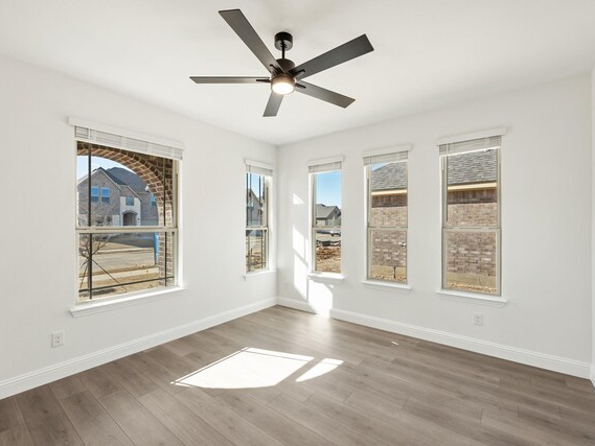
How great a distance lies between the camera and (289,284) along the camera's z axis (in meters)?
4.96

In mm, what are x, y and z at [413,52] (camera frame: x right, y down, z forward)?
(915, -1346, 2381)

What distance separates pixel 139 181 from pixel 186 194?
1.77 ft

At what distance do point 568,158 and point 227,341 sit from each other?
3942 mm

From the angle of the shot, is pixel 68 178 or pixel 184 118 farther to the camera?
pixel 184 118

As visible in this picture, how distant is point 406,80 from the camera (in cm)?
284

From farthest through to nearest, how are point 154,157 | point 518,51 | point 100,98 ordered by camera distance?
point 154,157, point 100,98, point 518,51

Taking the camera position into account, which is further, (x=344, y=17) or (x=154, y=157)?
(x=154, y=157)

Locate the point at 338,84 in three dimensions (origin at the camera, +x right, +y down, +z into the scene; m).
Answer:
(0.39, -1.34, 2.90)

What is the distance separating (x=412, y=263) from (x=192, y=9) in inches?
130

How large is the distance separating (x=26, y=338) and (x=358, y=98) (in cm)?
378

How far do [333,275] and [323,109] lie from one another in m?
2.34

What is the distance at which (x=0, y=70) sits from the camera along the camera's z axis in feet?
7.92

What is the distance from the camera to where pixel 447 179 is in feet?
11.6

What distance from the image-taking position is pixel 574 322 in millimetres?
2753

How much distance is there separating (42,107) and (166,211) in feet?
4.87

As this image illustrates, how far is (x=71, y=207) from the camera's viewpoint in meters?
2.80

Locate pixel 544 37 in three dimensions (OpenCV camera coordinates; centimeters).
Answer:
(178, -135, 218)

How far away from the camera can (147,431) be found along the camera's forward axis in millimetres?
2037

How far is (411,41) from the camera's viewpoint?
2.23 metres

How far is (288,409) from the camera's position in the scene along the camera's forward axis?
227cm

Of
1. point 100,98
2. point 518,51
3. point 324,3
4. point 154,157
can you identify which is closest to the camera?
point 324,3

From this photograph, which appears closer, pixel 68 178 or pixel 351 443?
pixel 351 443
